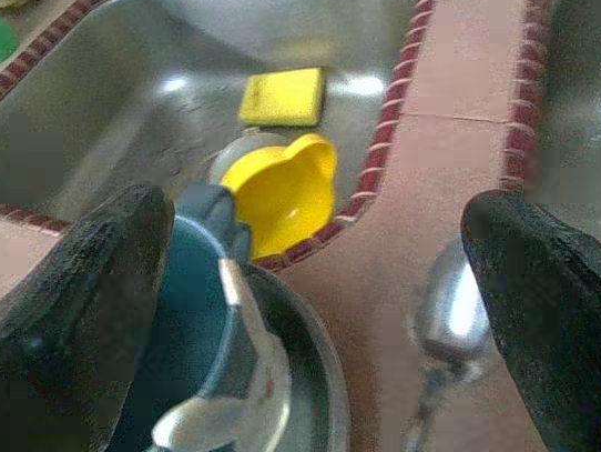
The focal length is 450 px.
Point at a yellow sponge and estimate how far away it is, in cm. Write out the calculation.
Location: (279, 99)
Edges: (244, 95), (321, 97)
Size in pixels = sqrt((321 - 244)^2 + (97 - 95)^2) = 77 px
Physical size: about 9.5 cm
Distance from the camera = focal length * physical size / size in pixels = 450 * 9.5 / 77 = 55.5 cm
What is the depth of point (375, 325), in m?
0.207
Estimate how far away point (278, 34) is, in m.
0.500
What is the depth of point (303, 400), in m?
0.172
